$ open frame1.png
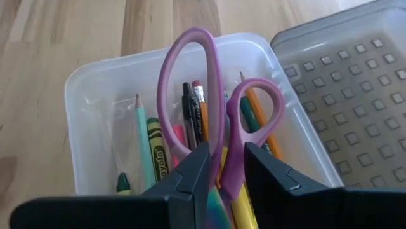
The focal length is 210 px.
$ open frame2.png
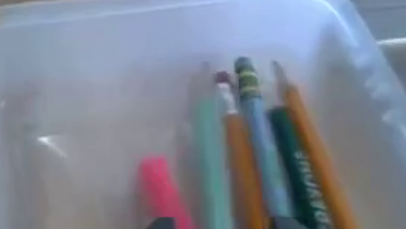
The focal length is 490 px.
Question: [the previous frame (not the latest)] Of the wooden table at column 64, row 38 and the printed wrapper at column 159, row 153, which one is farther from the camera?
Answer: wooden table

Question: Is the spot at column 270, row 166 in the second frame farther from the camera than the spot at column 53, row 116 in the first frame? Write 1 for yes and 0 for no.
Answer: 1

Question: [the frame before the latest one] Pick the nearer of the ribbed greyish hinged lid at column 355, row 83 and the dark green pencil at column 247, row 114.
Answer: dark green pencil

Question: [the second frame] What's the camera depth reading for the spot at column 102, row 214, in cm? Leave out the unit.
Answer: 15

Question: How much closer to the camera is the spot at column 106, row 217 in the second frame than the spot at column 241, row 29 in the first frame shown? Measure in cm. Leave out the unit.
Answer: 3

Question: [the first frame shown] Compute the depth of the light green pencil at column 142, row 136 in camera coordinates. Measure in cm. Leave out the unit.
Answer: 13

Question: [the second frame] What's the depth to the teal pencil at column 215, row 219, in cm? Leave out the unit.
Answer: 16

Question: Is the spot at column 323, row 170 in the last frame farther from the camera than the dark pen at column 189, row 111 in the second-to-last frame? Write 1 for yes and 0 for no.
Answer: 1

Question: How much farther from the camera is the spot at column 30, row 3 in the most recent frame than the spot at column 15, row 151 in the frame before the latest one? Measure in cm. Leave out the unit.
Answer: 7

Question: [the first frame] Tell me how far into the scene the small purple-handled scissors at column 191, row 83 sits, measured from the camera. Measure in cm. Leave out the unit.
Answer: 15

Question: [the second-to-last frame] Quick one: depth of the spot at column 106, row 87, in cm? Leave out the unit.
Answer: 14

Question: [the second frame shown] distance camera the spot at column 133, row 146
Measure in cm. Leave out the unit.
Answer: 17

